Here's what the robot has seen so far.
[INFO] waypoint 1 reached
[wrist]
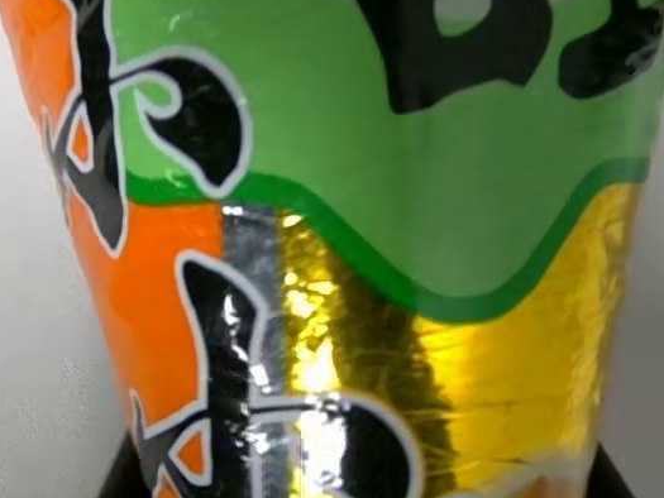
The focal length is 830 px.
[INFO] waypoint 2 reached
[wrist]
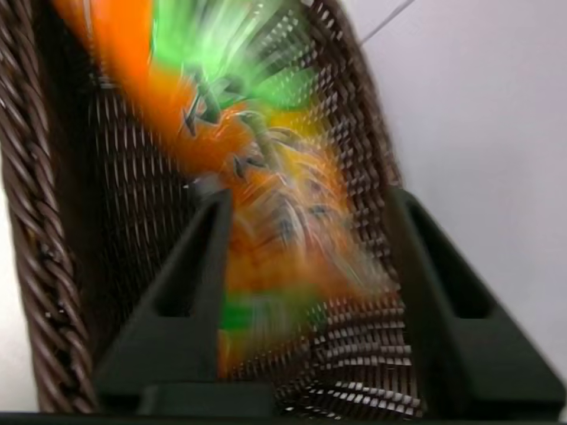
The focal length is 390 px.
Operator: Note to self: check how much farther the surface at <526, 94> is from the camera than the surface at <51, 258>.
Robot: Something like 280 millimeters.
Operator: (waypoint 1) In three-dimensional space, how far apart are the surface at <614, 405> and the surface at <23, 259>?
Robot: About 123 millimeters apart.
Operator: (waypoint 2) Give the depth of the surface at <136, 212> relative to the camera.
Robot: Roughly 243 millimeters from the viewpoint.
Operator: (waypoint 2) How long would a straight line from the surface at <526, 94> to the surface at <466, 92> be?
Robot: roughly 72 millimeters
